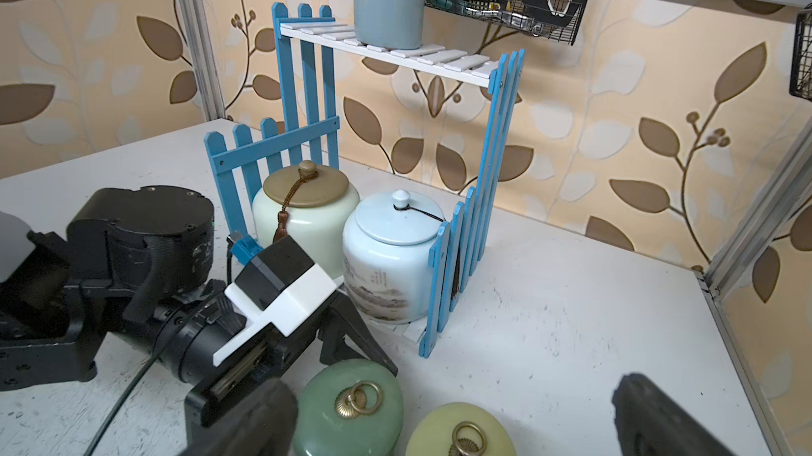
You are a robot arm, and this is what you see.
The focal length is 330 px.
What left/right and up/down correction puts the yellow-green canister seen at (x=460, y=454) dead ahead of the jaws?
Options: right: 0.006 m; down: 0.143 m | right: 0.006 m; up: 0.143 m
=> right: 0.006 m; down: 0.143 m
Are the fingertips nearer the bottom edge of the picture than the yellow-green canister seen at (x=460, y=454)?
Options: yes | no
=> no
